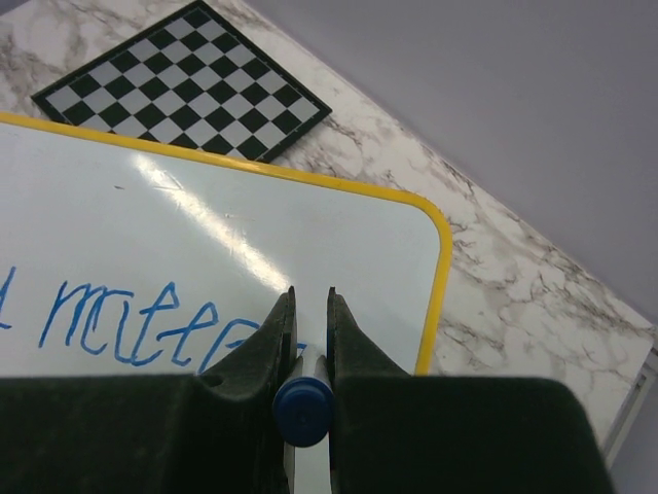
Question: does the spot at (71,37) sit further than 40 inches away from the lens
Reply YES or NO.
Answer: NO.

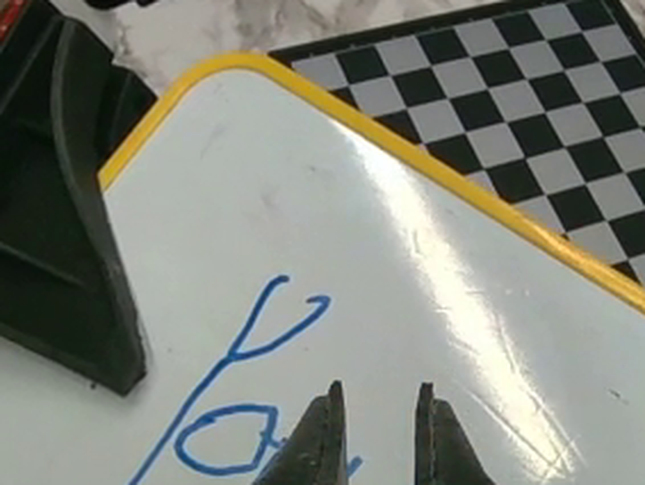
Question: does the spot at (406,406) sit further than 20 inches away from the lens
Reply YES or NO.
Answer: NO.

